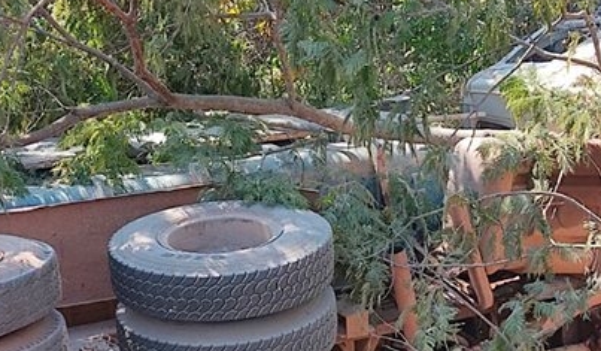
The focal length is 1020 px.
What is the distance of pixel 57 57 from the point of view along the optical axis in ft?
16.5

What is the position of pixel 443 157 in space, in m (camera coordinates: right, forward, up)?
(0.63, 4.47, 0.08)

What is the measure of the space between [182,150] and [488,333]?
163 centimetres

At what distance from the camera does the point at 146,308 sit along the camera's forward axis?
346cm

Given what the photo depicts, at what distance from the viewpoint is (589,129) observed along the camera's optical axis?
4477 mm

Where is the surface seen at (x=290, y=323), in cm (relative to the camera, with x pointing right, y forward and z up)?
(-4, 351, -51)

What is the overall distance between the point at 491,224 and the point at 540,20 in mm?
896

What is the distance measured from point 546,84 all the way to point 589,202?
2.01 ft

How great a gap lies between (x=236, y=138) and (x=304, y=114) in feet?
1.20

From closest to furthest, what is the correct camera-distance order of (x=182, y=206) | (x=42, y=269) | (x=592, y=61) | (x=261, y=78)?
(x=42, y=269)
(x=182, y=206)
(x=592, y=61)
(x=261, y=78)

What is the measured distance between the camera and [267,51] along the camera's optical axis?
5924mm

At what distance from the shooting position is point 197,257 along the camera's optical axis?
3496mm

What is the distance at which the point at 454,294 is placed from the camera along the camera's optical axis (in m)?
4.41

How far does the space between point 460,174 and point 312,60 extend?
2.86ft

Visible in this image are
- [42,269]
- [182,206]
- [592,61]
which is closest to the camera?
[42,269]

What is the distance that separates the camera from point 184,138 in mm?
4522

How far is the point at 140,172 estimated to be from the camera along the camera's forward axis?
14.1 ft

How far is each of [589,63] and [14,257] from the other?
8.58 ft

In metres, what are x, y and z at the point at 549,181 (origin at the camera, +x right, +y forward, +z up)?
(1.18, 4.82, -0.03)

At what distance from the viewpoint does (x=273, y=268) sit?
11.3 ft

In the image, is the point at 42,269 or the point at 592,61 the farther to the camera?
the point at 592,61

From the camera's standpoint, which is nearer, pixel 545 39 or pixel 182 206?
pixel 182 206

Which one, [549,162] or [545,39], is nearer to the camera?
[549,162]
